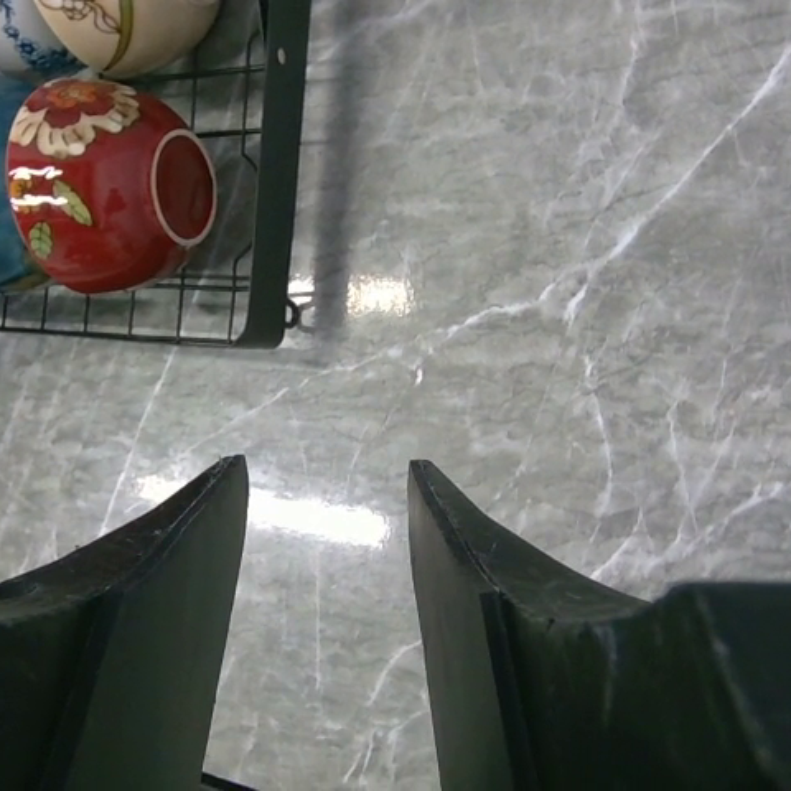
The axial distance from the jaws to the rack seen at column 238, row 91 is 12.5 in.
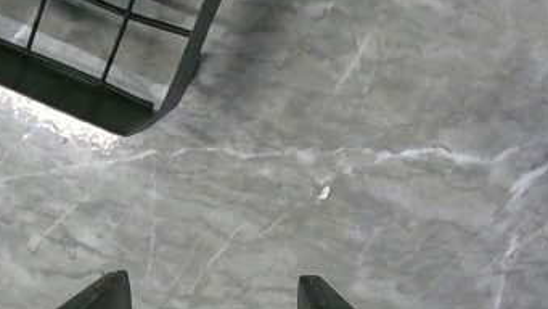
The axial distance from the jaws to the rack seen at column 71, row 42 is 6.5 in.
